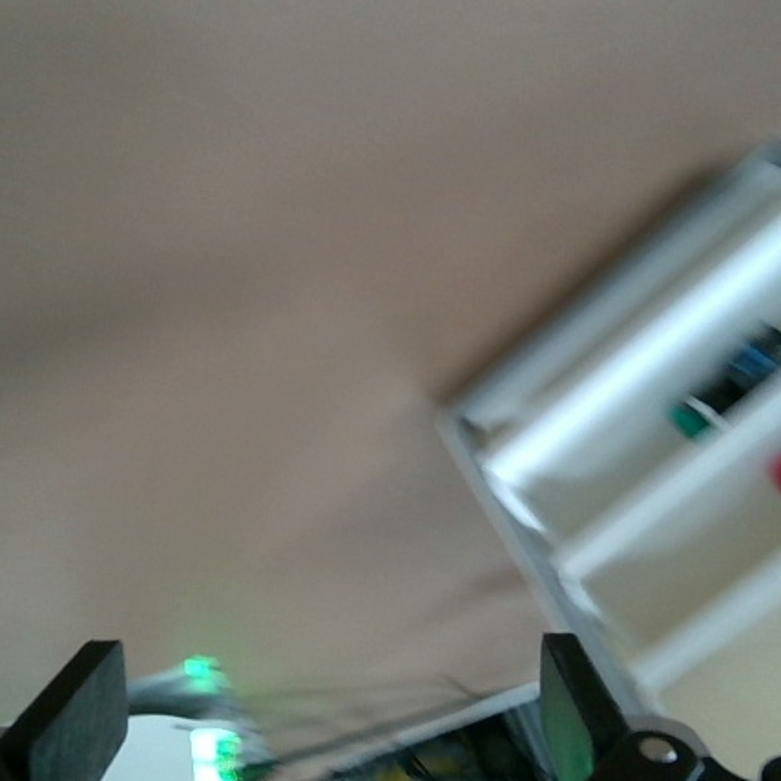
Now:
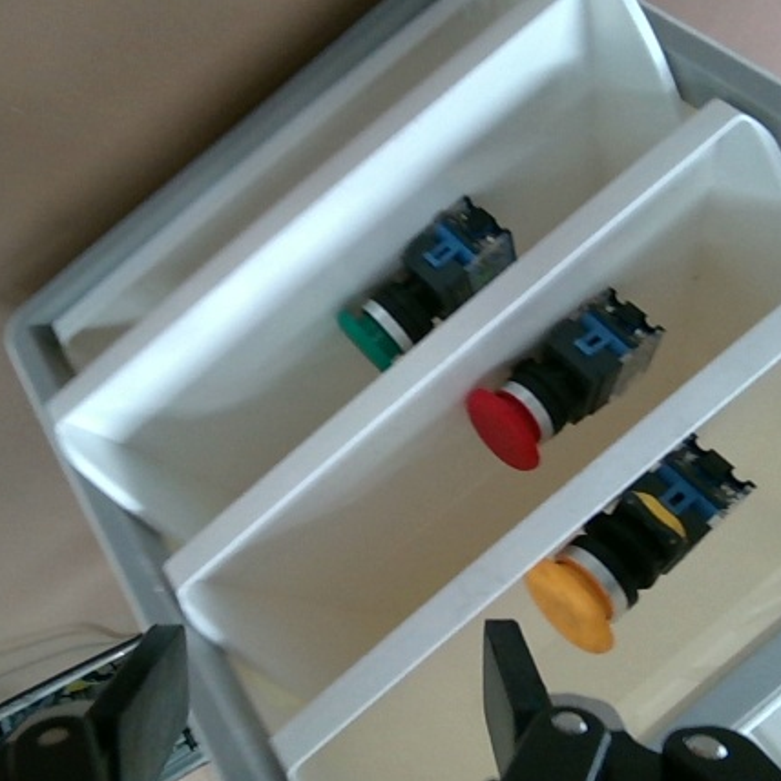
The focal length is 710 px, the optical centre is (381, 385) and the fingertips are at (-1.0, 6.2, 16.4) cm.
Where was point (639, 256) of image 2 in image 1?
out of view
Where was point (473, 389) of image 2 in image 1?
[780, 458]
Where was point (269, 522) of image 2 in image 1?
[628, 545]
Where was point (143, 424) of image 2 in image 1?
[536, 481]
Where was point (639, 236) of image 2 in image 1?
out of view
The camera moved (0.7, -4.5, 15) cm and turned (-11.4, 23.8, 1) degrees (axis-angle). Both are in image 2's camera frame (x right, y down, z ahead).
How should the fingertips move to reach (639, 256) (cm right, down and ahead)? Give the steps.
Same point in image 1: out of view, so can't triangulate
Depth by eye ≈ 27.5 cm
Right of the camera = (x - centre x) * depth / focal length = (639 - 381) * 27.5 / 710 = 10.0 cm
Down from the camera = (y - centre y) * depth / focal length = (256 - 385) * 27.5 / 710 = -5.0 cm
Offset = (right, down, depth) - fingertips = (10.0, -5.0, 27.5) - (-1.0, 6.2, 16.4) = (11.0, -11.2, 11.1) cm
If I closed now, would that point be between the fingertips? no
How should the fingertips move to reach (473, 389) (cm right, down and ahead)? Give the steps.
Same point in image 1: (780, 458)
Lens distortion: small
Corrected for the turn = (780, 458) rotated by (11.4, -23.8, -1) degrees = (449, 310)
Disparity in y = 310 - 389 = -79 px
Pixels from centre = 310 - 385 = -75 px
Depth = (focal length * move down - pixels from centre * move ahead) / disparity = (710 * (-4.5) - (-75) * 15) / (-79) = (-3195 - (-1125)) / (-79) = -2070 / (-79) = 26.2 cm
Right of the camera = (x - centre x) * depth / focal length = (473 - 381) * 26.2 / 710 = 3.4 cm
Down from the camera = (y - centre y) * depth / focal length = (389 - 385) * 26.2 / 710 = 0.1 cm
Offset = (right, down, depth) - fingertips = (3.4, 0.1, 26.2) - (-1.0, 6.2, 16.4) = (4.4, -6.1, 9.8) cm
If I closed now, would that point be between the fingertips? no
